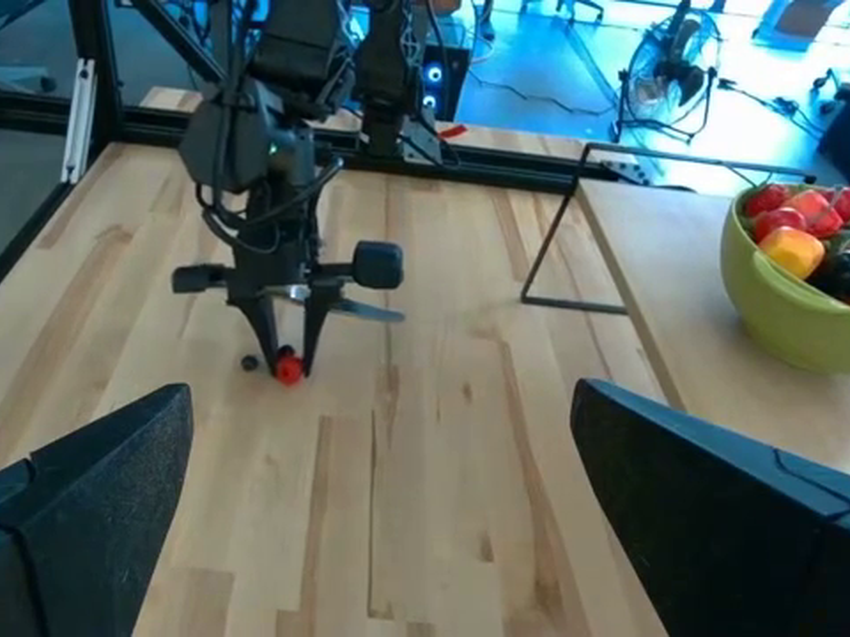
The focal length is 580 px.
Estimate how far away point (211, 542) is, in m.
0.39
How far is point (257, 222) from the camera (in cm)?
40.5
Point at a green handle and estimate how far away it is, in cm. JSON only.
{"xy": [795, 291], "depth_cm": 29.6}
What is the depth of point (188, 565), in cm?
37.6
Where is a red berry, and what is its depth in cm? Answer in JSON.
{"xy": [767, 200], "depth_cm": 36.2}
